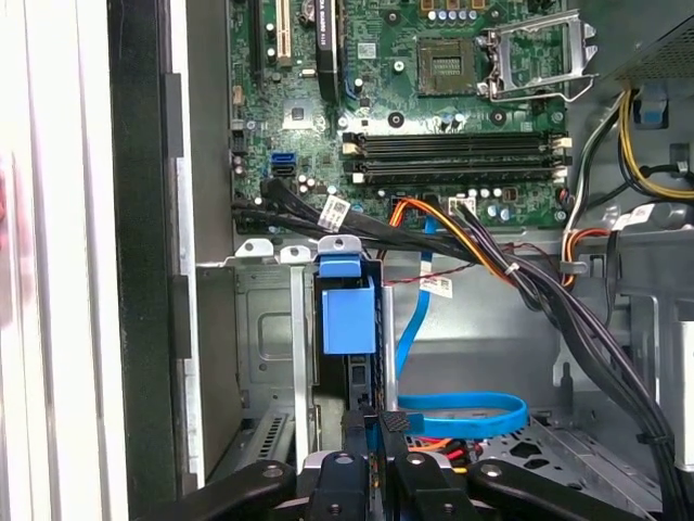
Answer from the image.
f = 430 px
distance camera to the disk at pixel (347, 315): 17.4 cm.
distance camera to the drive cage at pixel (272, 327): 32.9 cm.
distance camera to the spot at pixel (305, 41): 31.1 cm.
